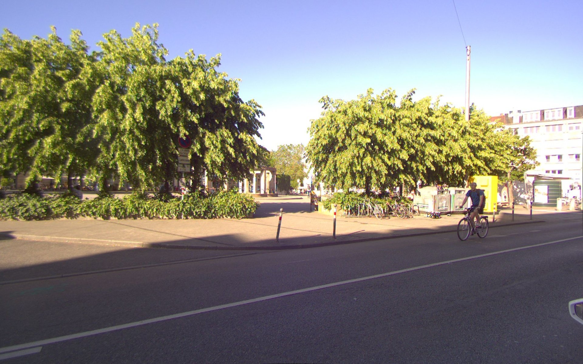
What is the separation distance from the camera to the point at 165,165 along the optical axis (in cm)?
1421

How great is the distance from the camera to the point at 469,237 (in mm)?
9980

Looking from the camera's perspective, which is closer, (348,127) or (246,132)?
(246,132)

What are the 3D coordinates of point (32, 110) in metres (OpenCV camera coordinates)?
(-9.81, -2.64, 11.21)

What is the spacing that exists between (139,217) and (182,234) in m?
4.96

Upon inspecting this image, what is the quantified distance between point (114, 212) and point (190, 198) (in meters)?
3.17

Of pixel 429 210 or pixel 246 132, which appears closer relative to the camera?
pixel 246 132

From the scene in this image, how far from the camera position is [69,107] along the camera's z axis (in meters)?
11.6

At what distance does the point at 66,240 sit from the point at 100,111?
5.04 meters

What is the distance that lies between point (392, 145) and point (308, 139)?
5234 mm

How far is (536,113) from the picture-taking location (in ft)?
221

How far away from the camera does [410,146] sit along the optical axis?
16.6 meters

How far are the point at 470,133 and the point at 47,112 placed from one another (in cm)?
2267

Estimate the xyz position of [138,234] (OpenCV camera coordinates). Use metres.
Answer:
(-4.72, 1.46, 9.08)

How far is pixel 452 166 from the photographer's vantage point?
744 inches

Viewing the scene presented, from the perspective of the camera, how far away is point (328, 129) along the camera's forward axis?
15605 millimetres

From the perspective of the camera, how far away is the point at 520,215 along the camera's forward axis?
58.0 ft

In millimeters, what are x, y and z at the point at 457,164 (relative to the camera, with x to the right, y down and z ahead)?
(10208, -1163, 18664)

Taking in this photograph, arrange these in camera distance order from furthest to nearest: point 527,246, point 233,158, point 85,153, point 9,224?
1. point 233,158
2. point 85,153
3. point 9,224
4. point 527,246

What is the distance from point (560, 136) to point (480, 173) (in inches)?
2503

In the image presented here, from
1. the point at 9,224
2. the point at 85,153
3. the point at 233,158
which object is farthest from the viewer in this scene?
the point at 233,158

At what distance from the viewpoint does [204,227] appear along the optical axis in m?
10.5

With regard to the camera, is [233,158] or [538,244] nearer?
[538,244]
